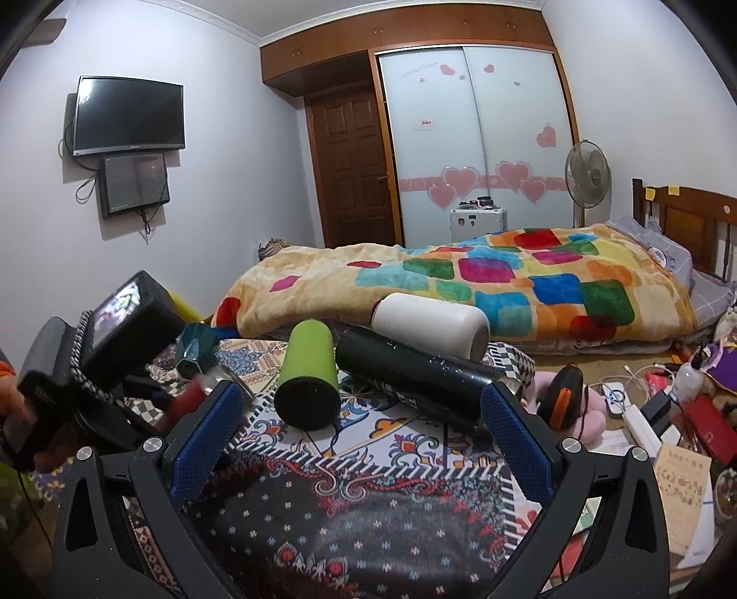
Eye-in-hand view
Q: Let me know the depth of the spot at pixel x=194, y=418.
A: 0.08m
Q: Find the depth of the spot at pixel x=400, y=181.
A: 2.05m
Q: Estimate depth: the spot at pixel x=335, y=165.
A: 2.71m
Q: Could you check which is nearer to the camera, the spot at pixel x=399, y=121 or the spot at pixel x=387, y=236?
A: The spot at pixel x=399, y=121
